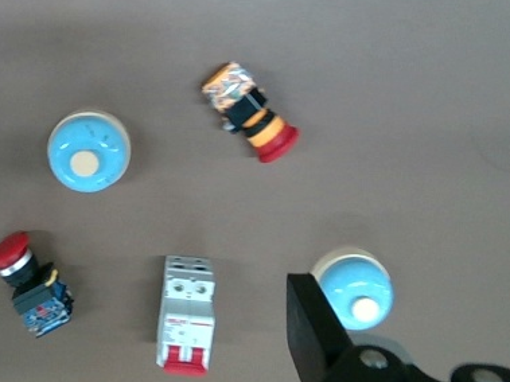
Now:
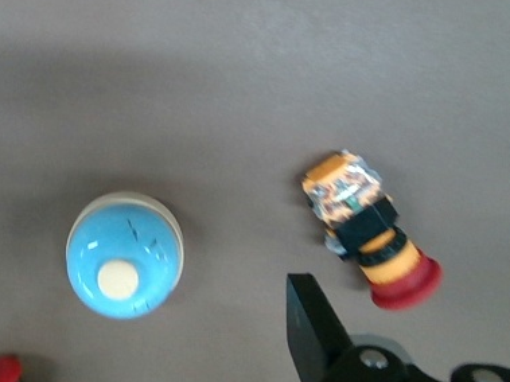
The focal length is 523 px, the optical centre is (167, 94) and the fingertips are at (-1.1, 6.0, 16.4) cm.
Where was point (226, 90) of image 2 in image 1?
[145, 30]
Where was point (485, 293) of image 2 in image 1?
[333, 146]
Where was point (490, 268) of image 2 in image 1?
[335, 129]
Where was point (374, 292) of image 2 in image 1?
[258, 155]
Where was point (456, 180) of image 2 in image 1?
[308, 73]
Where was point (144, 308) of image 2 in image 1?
[106, 182]
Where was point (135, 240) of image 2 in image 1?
[93, 138]
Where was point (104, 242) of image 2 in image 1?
[72, 143]
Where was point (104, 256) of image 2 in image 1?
[73, 151]
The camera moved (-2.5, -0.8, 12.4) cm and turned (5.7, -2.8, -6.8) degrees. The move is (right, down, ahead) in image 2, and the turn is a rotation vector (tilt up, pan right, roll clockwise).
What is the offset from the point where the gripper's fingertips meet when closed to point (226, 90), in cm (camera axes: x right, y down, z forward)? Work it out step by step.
Match in image 1: (145, 30)
Lens distortion: small
With the camera's turn undone = (145, 30) rotated by (-5.7, 2.8, 6.8) degrees = (175, 82)
Shift in x = 175 - 226 = -51 px
Pixels from centre = 175 - 167 = 8 px
Depth = (focal length * move right - pixels from centre * move ahead) / shift = (523 * (-2.5) - 8 * 12.4) / (-51) = (-1307.5 - 99.2) / (-51) = -1406.7 / (-51) = 27.6 cm
Right of the camera = (x - centre x) * depth / focal length = (226 - 167) * 27.6 / 523 = 3.1 cm
Down from the camera = (y - centre y) * depth / focal length = (90 - 94) * 27.6 / 523 = -0.2 cm
From the fingertips = (right, down, depth) - fingertips = (3.1, -0.2, 27.6) - (-1.1, 6.0, 16.4) = (4.2, -6.2, 11.2) cm
Is that point where the fingertips would close? no
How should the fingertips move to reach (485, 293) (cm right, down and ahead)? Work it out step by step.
Match in image 1: (333, 146)
Lens distortion: small
With the camera's turn undone = (333, 146) rotated by (-5.7, 2.8, 6.8) degrees = (354, 222)
Shift in x = 354 - 485 = -131 px
Pixels from centre = 354 - 167 = 187 px
Depth = (focal length * move right - pixels from centre * move ahead) / shift = (523 * (-2.5) - 187 * 12.4) / (-131) = (-1307.5 - 2318.8) / (-131) = -3626.3 / (-131) = 27.7 cm
Right of the camera: about 17.1 cm
Down from the camera: about 10.7 cm
From the fingertips = (right, down, depth) - fingertips = (17.1, 10.7, 27.7) - (-1.1, 6.0, 16.4) = (18.2, 4.7, 11.3) cm
Is that point where the fingertips would close? no
